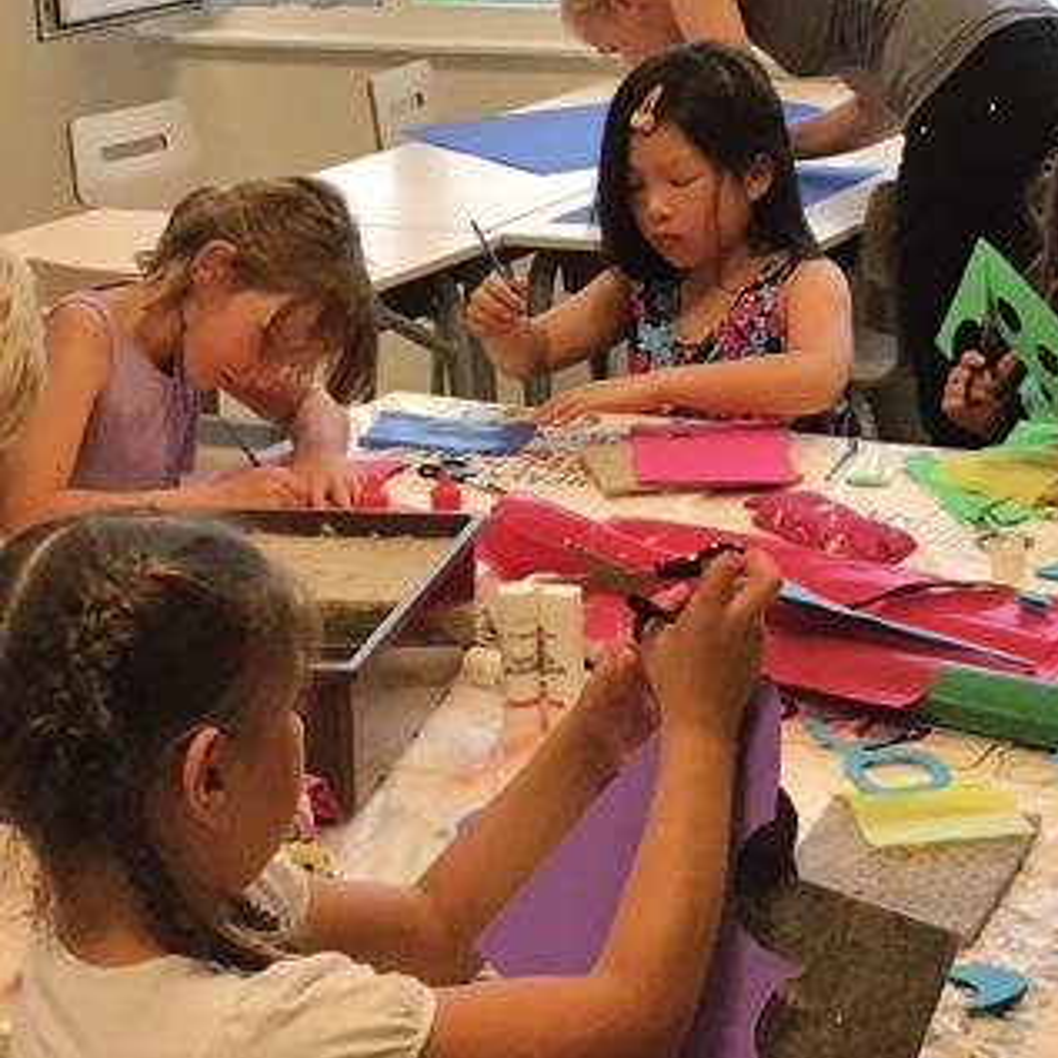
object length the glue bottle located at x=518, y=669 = 0.12 m
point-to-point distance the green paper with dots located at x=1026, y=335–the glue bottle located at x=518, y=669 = 0.69 m
